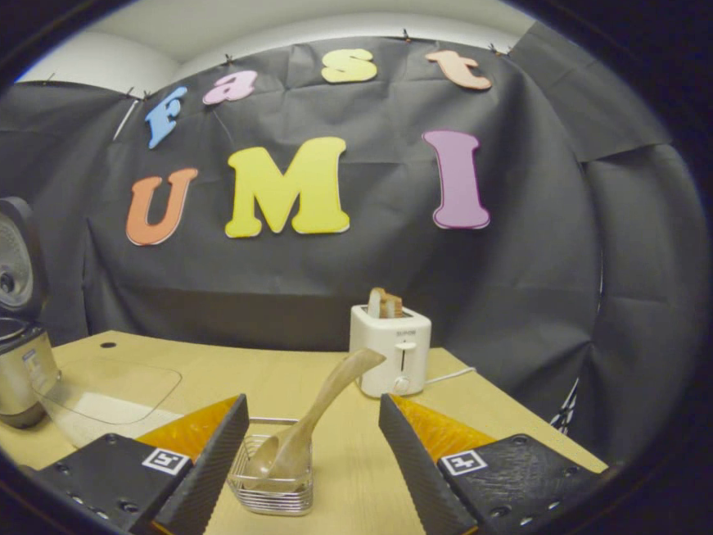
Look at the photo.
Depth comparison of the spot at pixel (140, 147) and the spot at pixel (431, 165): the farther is the spot at pixel (140, 147).
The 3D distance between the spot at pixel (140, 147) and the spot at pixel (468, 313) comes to 1457 millimeters.
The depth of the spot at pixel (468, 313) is 661 millimeters.
